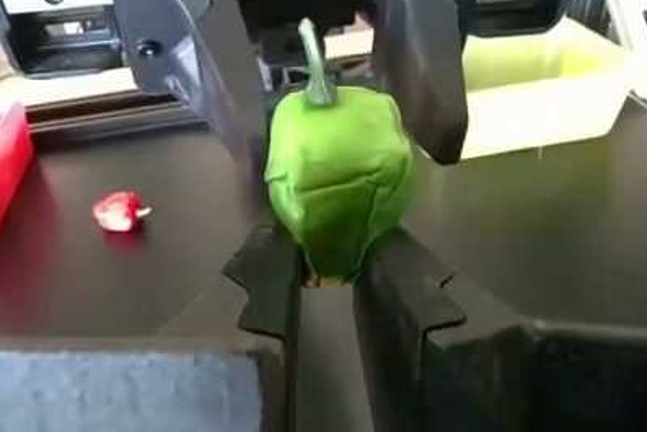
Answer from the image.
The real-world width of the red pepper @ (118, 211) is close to 0.04 metres.
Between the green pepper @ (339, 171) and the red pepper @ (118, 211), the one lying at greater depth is the red pepper.
